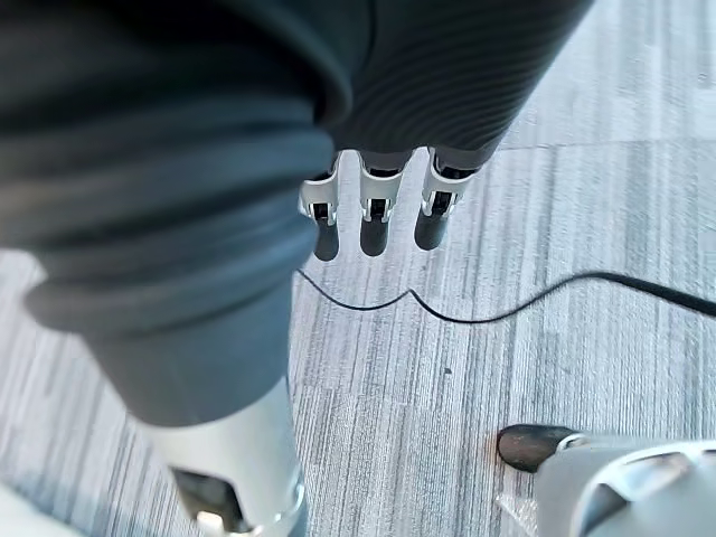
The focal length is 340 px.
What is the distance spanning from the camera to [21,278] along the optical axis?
1.11 metres

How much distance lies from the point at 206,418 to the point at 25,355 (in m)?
1.36

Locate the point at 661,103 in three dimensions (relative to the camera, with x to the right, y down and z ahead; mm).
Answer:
(502, -289, 536)

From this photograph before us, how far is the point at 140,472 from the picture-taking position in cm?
74.7

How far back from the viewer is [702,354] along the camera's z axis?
465mm

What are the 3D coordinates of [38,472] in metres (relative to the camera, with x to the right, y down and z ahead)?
(-0.822, 0.502, 0.878)

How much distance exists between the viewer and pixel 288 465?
80mm

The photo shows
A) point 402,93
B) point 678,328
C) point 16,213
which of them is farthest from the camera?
point 678,328

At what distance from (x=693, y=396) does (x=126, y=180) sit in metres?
0.68

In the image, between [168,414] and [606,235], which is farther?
[606,235]

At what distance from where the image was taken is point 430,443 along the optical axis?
1.847ft

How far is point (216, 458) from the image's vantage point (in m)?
0.07

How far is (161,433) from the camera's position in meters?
0.07

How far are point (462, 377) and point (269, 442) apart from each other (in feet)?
1.79

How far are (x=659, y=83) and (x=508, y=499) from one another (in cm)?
70.5

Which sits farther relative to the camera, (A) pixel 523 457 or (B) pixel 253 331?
(A) pixel 523 457

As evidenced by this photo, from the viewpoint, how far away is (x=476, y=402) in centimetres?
55.0

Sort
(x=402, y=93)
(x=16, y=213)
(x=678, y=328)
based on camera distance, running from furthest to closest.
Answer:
(x=678, y=328) → (x=402, y=93) → (x=16, y=213)

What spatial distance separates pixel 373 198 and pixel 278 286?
103 millimetres

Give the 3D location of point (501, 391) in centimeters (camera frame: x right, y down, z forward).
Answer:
(24.2, 17.3, 54.1)

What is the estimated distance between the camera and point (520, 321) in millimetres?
546

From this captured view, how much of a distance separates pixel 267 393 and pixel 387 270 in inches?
22.60

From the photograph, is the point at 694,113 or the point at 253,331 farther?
the point at 694,113
